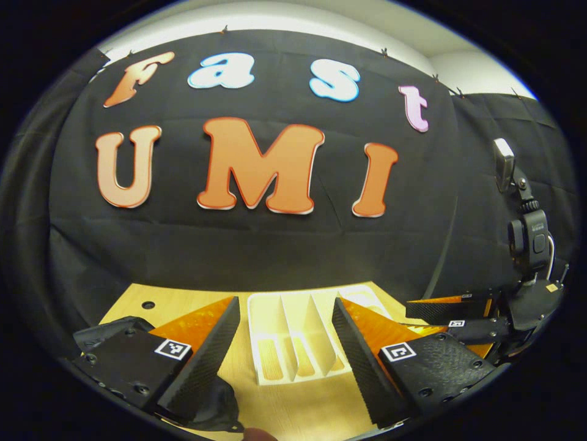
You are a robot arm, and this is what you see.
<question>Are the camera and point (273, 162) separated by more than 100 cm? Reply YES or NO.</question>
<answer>NO</answer>
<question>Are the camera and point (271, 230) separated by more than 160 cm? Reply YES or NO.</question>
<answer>NO</answer>
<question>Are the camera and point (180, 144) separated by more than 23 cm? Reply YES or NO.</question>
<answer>YES</answer>
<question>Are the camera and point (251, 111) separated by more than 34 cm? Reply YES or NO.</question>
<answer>YES</answer>
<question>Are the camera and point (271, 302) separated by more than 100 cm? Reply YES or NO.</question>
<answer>NO</answer>
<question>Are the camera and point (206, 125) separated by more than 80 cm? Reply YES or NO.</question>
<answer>NO</answer>
